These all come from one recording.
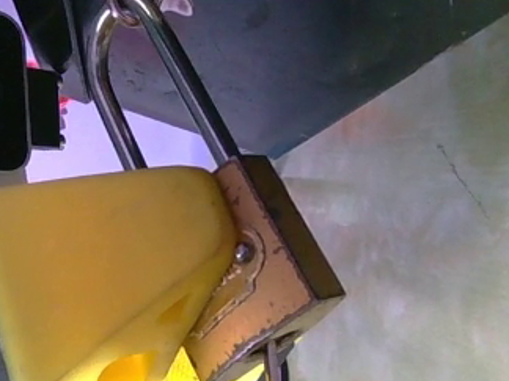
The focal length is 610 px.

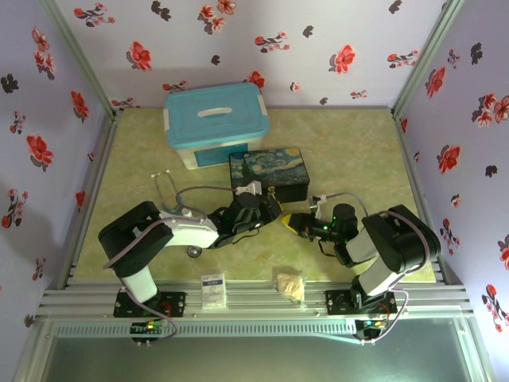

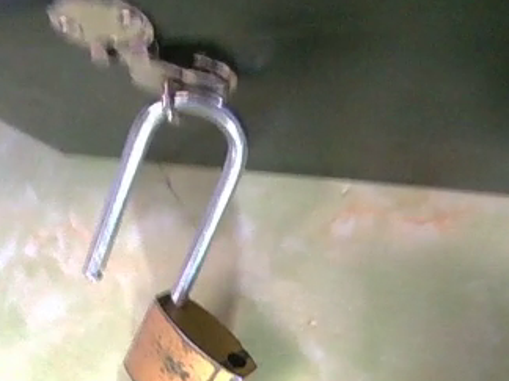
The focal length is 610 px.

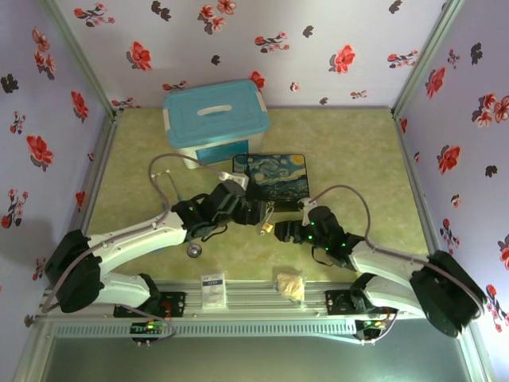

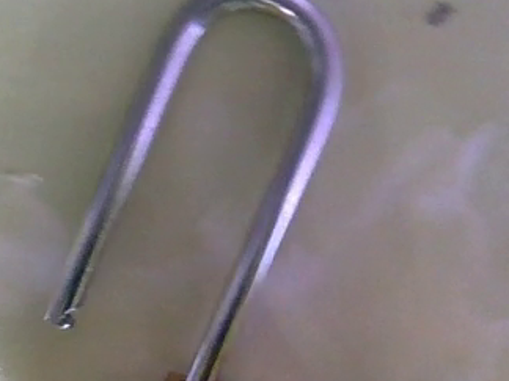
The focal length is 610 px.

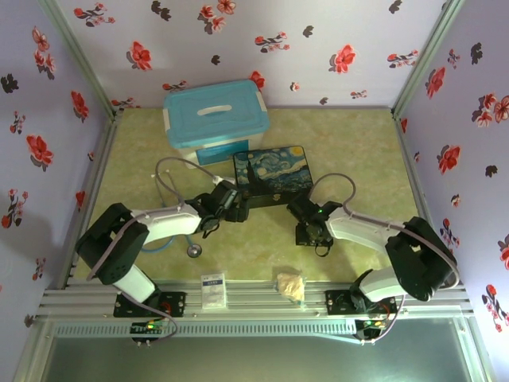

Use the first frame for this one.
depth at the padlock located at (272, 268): 8.6 centimetres.
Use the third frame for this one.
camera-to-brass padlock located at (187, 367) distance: 14.3 centimetres.
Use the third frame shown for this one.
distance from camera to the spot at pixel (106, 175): 21.8 centimetres.
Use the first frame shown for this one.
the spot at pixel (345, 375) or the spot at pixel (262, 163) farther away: The spot at pixel (345, 375).
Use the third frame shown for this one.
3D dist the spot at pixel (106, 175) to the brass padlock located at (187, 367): 9.6 centimetres.
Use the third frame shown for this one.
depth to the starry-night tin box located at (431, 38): 8.6 centimetres.
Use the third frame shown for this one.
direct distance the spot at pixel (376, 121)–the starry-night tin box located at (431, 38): 3.4 centimetres.
